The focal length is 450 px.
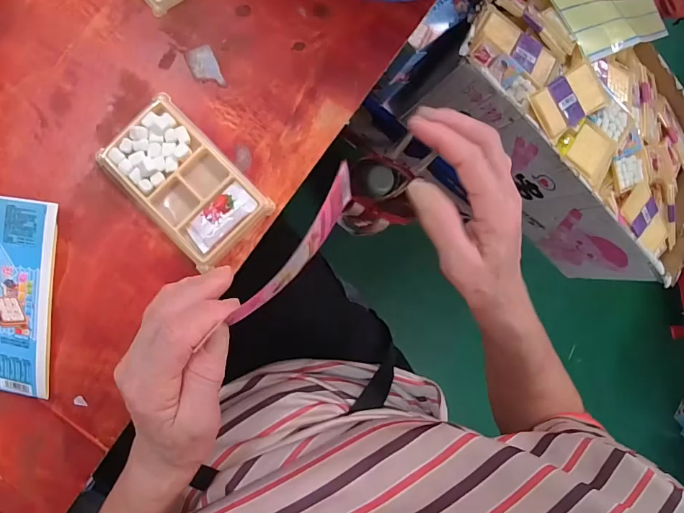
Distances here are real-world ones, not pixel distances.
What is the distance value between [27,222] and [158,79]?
0.17 meters

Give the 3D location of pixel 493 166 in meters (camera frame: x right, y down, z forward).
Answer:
(0.093, -0.053, 0.255)

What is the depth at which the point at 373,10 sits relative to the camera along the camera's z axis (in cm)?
38.1

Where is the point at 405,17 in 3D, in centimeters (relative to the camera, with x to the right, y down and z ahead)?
(6.9, -22.9, 38.6)

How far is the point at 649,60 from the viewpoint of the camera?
640mm

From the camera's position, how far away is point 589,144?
22.71 inches

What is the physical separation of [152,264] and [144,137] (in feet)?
0.34

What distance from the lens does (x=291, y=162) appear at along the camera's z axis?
36.5cm

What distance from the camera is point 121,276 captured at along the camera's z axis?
333 mm

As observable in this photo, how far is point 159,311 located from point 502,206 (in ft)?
0.68

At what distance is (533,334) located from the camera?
0.31 meters

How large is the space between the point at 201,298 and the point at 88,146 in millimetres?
199

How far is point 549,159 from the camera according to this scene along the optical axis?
1.930 feet

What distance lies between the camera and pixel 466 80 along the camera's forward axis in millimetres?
571

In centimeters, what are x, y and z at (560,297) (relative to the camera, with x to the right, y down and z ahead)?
(78.9, 14.6, 146.0)

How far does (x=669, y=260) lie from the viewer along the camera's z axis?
644mm
